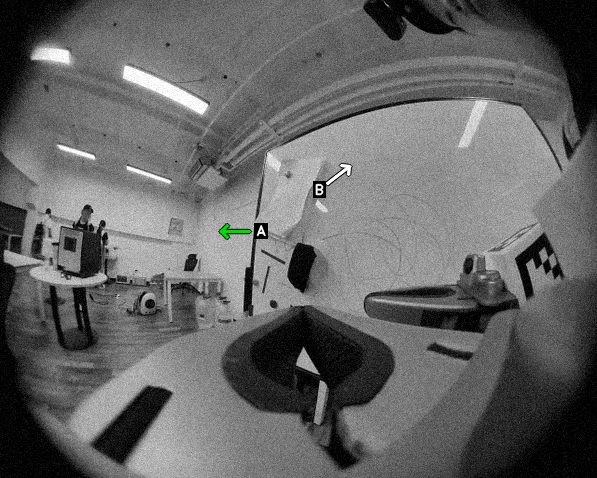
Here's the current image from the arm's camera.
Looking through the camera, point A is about 9.3 feet away.
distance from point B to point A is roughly 10.0 feet
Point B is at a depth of 1.3 feet.
